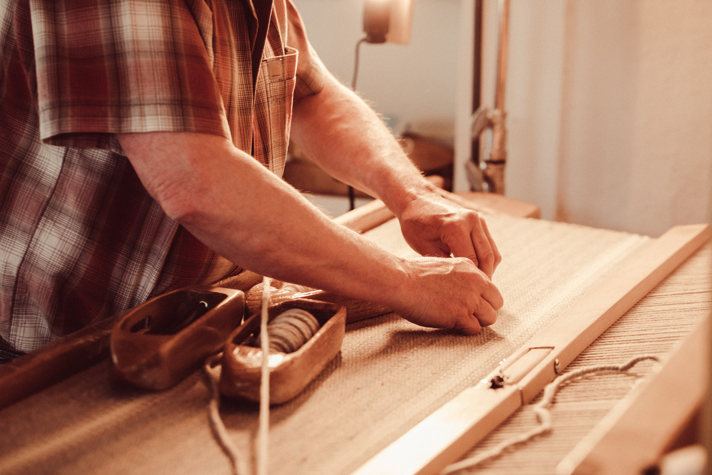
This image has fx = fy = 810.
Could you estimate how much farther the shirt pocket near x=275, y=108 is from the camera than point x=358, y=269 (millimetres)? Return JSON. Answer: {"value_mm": 181}
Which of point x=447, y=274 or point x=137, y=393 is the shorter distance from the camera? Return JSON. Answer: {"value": "point x=137, y=393"}
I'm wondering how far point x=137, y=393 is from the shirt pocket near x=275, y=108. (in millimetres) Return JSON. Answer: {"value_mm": 375}
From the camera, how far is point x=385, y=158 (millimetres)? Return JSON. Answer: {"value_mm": 969}
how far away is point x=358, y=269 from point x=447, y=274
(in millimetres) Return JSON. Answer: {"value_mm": 98}
